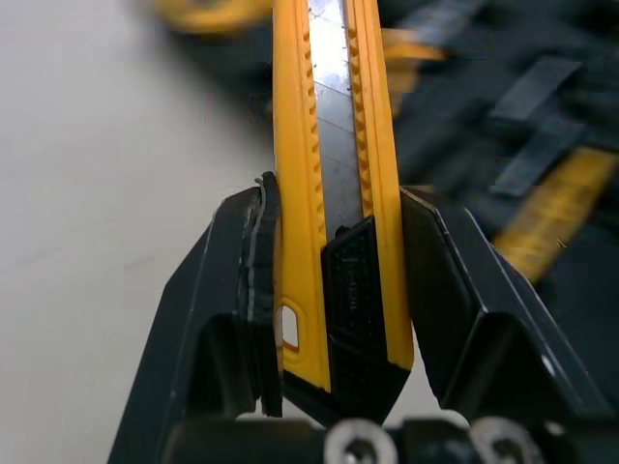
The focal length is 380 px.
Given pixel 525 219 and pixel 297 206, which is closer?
pixel 297 206

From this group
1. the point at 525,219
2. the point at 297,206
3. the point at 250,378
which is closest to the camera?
the point at 250,378

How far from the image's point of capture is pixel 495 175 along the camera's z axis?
0.727ft

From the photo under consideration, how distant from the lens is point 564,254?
0.202 meters

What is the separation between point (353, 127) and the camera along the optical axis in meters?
0.094

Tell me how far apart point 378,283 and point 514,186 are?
0.177m

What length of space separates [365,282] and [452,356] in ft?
0.082

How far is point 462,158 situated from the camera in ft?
0.735

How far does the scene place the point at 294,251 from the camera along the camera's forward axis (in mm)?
85

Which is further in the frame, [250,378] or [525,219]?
[525,219]

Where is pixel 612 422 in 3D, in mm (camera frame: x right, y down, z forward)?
(46, 29, 57)

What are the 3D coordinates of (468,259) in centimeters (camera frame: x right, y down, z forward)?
(2.6, 0.5, 6.2)

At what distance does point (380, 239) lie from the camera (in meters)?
0.084

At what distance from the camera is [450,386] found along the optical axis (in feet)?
0.214

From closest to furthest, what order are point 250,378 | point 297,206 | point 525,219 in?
point 250,378
point 297,206
point 525,219

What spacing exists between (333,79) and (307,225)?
3.9 cm

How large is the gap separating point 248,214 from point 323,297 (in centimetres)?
2.6

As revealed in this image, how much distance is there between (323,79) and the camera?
96mm

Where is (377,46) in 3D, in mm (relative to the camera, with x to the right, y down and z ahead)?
(18, -48, 99)

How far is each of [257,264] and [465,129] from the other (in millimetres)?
210

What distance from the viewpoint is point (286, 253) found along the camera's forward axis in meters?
0.085

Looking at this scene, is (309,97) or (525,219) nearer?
(309,97)

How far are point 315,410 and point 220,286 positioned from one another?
0.134 feet
